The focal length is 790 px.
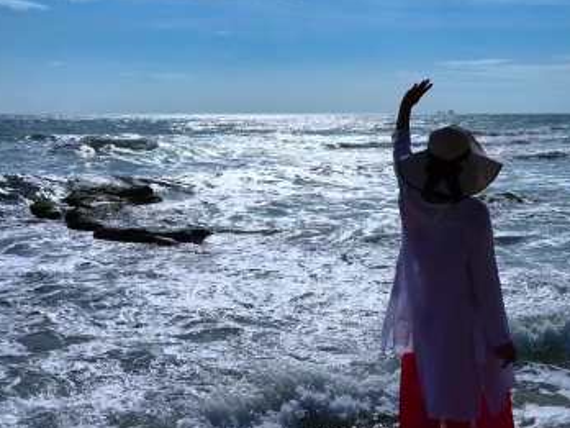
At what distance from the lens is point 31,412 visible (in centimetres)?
657

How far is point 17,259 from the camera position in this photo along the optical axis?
533 inches

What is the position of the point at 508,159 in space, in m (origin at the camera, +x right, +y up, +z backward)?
(10.90, 2.64, -37.43)

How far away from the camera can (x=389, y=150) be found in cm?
4676

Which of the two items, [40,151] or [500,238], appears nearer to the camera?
[500,238]

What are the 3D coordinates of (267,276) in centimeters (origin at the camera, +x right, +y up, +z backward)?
(-24, -93, -1186)

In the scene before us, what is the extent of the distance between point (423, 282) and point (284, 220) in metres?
14.0

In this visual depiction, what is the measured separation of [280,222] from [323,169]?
14.7 meters

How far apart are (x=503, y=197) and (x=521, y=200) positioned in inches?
18.6

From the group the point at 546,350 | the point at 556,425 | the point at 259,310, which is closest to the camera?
the point at 556,425

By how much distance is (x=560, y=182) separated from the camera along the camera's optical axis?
83.0 ft

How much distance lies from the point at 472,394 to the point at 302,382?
3.27 meters

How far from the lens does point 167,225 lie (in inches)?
628

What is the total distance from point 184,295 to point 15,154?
3159 cm

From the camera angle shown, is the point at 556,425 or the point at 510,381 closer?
the point at 510,381

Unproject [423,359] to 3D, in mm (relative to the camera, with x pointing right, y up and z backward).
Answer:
(664, -701, -3738)

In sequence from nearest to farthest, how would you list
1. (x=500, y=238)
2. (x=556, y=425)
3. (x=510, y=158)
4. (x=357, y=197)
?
(x=556, y=425) → (x=500, y=238) → (x=357, y=197) → (x=510, y=158)

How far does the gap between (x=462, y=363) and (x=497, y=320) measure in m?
0.26

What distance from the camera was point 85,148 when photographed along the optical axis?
45334 millimetres

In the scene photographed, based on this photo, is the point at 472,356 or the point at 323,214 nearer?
the point at 472,356

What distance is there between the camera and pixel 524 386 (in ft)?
22.9

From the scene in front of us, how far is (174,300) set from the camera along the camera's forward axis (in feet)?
34.0

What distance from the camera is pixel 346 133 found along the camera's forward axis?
75.8 meters
